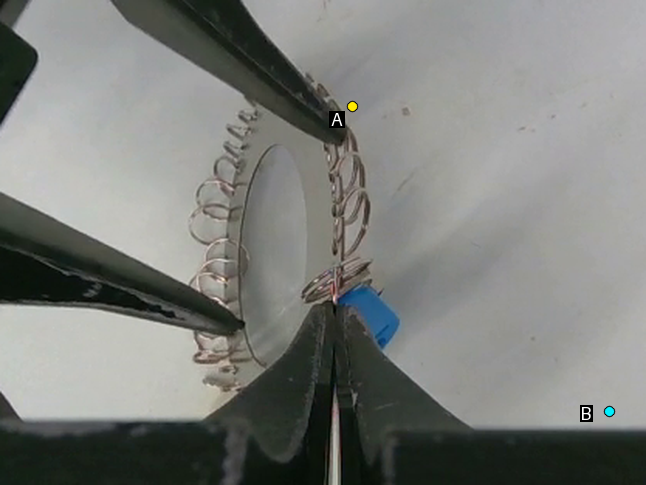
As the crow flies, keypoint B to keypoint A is 19.2 cm.
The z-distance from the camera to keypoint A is 30.6 cm.
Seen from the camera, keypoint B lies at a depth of 27.8 cm.
